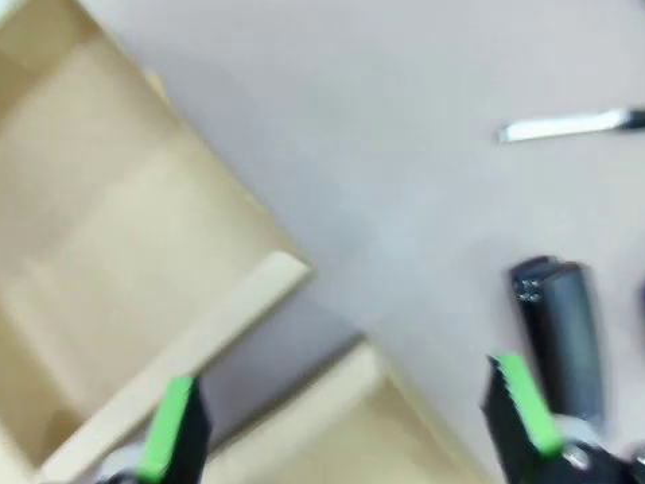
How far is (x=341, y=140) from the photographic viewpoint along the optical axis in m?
0.31

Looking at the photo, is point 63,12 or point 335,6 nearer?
point 63,12

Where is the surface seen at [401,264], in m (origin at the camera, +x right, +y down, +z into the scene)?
(0.050, 0.014, 0.304)

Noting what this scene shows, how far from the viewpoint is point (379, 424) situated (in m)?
0.29

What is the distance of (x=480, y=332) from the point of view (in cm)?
29.9

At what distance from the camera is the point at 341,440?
11.41 inches

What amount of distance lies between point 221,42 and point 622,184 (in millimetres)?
305

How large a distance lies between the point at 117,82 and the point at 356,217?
0.20 m

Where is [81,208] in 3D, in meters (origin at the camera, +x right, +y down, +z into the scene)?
(-0.166, -0.024, 0.308)

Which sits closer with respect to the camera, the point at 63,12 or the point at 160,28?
the point at 63,12

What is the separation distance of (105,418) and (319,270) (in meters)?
0.15

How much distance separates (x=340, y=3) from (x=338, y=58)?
0.05 m

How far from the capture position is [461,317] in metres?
0.30

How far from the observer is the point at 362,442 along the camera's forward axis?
29.0 centimetres

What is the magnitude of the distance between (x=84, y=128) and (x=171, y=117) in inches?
2.66

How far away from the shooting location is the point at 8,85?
289 mm

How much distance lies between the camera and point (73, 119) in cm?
31.5

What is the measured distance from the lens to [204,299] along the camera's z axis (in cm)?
30.1

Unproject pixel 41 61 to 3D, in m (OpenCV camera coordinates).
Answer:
(-0.202, -0.132, 0.296)

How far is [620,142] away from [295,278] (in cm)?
26.6
